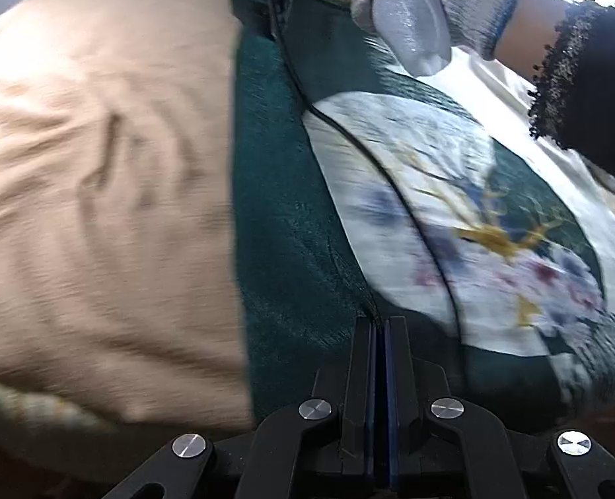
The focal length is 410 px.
1. is the point at (160, 189) closer than 0.086m to the camera
nope
2. How far is the beige-blanketed bed @ (58, 181) from where the picture was taken? Use a full sentence.
Relative to the camera, the beige-blanketed bed @ (58, 181) sits at a depth of 0.180m.
3. What's the z-distance of the point at (459, 435) from the camera? Use a full sentence.
The picture puts the point at (459, 435) at a depth of 0.069m.
4. The point at (295, 68) — depth? Use a full sentence.
The point at (295, 68) appears at a camera distance of 0.323m.
5. I need to know which is nearer the camera, the point at (263, 304) or the point at (555, 233). Use a full sentence.
In the depth comparison of the point at (263, 304) and the point at (555, 233), the closer one is the point at (263, 304).
6. Distance from camera to the point at (312, 82): does it exceed 0.2m?
yep
7. Depth of the point at (88, 26) from the viewer? Use a full sentence.
From the lens, the point at (88, 26) is about 0.286m away.
